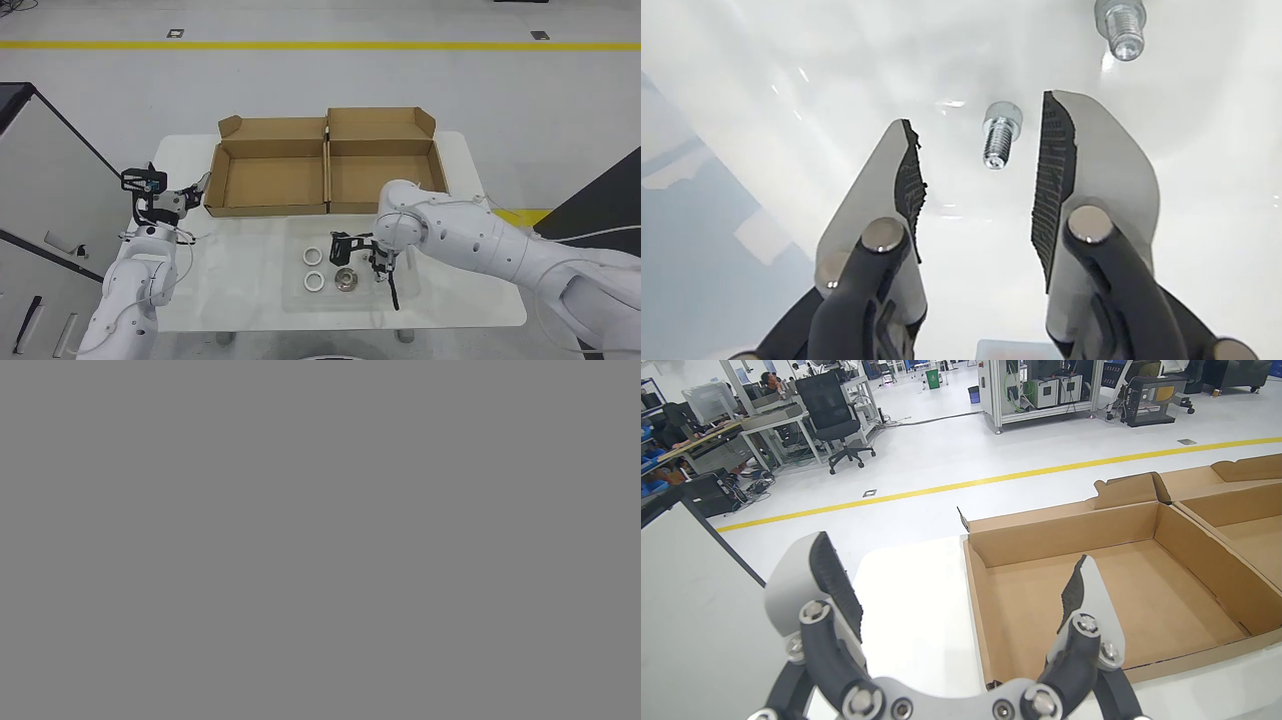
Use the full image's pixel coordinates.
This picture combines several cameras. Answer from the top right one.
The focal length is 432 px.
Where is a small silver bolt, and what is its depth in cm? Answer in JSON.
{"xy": [1004, 134], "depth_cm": 13.6}
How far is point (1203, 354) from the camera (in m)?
0.070
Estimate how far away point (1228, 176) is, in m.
0.150
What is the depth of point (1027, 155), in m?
0.154
